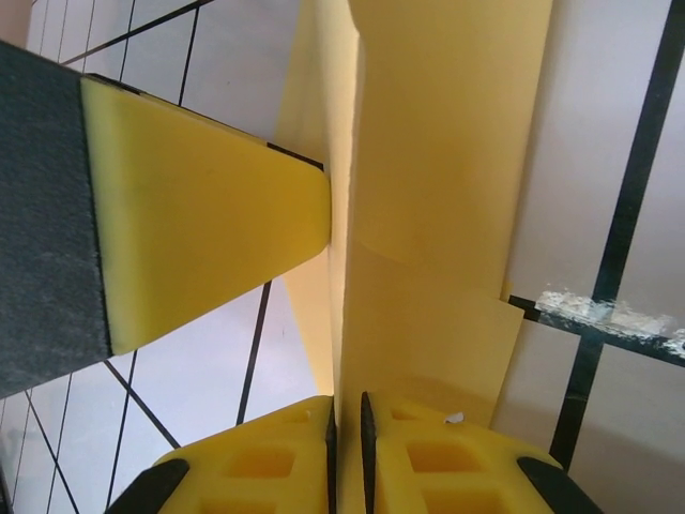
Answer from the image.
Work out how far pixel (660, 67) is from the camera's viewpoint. 2.9 in
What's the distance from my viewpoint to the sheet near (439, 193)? 3.8 in
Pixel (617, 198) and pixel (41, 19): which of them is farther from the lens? pixel (41, 19)
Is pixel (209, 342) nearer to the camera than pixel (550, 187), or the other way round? pixel (550, 187)
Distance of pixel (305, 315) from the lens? 5.2 in
